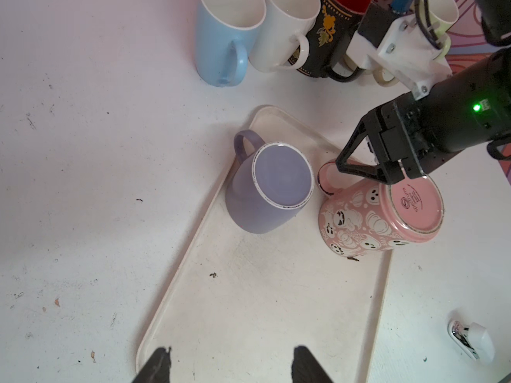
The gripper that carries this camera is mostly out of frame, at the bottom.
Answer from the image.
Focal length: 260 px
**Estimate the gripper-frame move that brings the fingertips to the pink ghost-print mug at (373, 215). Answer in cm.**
Right 16.2 centimeters, down 4.4 centimeters, forward 19.8 centimeters.

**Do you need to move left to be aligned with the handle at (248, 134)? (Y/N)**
N.

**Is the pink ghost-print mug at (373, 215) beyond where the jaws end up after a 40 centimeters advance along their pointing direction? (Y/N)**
N.

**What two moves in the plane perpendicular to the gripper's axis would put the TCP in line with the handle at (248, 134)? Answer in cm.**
Right 2.4 centimeters, up 2.9 centimeters.

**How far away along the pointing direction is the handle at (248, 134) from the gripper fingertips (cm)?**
~25.5 centimeters.

